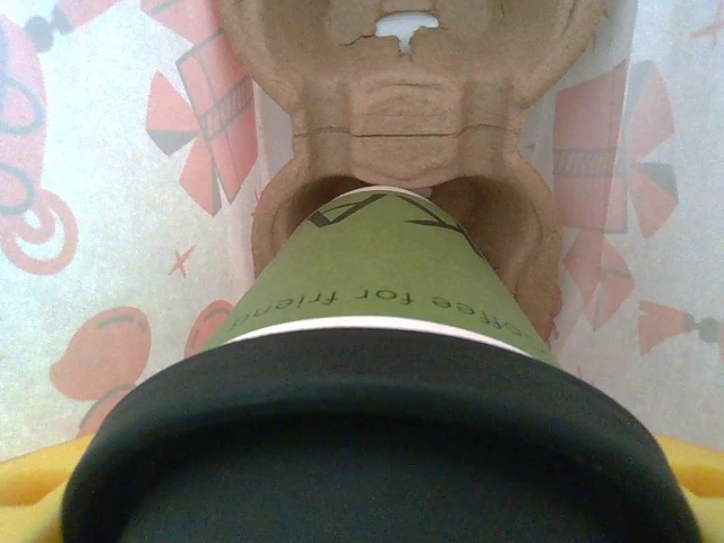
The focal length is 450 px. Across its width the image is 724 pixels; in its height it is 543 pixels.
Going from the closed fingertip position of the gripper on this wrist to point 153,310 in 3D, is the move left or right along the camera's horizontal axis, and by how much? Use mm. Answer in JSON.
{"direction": "left", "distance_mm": 55}

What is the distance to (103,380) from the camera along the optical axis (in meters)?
0.102

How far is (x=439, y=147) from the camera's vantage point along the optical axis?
0.455 feet

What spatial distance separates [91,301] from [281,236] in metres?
0.073

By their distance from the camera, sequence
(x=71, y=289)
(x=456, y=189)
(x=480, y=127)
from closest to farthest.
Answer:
1. (x=71, y=289)
2. (x=480, y=127)
3. (x=456, y=189)

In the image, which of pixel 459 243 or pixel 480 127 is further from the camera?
pixel 480 127

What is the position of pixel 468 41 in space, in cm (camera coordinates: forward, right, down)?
(13.7, 3.5, -7.2)

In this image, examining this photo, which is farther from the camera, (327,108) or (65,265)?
(327,108)

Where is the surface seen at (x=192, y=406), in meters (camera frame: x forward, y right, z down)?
(0.052, -0.019, 0.016)

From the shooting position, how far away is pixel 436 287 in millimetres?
73

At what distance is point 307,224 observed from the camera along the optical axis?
12.1 centimetres

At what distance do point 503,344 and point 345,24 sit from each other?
12.4cm

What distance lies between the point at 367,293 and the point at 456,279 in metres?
0.020

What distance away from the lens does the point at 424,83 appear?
0.131 meters

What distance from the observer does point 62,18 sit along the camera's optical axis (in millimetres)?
95

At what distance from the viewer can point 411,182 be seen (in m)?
0.144

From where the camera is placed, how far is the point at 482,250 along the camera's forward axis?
0.527 ft

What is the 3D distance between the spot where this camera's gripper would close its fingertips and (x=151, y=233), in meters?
0.076

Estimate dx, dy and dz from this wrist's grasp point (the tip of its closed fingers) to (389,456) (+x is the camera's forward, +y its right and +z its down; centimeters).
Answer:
(-4.4, 0.2, -1.5)

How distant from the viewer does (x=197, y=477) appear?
0.051 meters

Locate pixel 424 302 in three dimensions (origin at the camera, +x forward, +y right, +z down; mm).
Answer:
(67, 10, 4)

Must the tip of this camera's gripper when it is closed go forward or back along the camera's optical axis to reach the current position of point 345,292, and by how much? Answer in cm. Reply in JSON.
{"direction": "back", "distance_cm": 2.3}

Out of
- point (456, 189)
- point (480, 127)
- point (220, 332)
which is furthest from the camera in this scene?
point (456, 189)

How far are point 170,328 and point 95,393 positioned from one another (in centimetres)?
2.7

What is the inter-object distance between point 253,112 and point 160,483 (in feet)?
0.478

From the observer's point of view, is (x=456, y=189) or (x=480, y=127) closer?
(x=480, y=127)

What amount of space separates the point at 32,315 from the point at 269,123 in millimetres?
114
